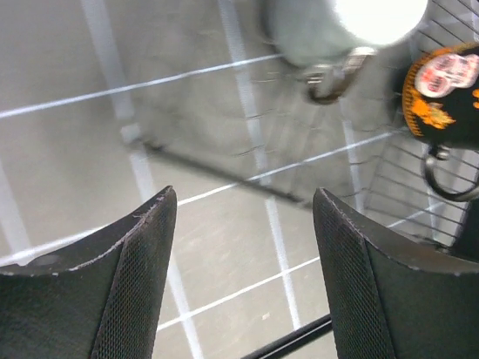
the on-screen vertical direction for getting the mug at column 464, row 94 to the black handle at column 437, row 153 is down
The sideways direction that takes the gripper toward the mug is right.
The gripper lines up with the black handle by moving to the right.
